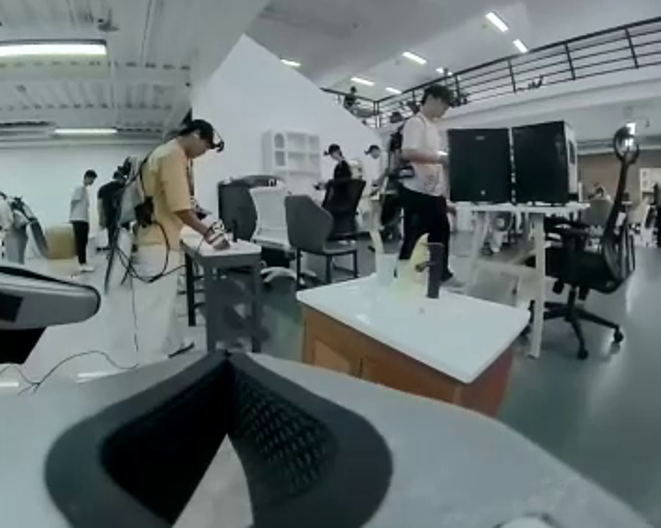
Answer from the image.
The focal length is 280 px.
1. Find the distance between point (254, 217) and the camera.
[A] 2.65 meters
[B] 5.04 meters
[A] 2.65 meters
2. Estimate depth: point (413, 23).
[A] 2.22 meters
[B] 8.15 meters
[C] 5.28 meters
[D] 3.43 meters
[C] 5.28 meters
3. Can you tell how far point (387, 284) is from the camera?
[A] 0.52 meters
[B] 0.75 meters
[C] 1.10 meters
[C] 1.10 meters
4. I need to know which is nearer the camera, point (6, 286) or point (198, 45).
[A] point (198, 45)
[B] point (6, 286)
[B] point (6, 286)
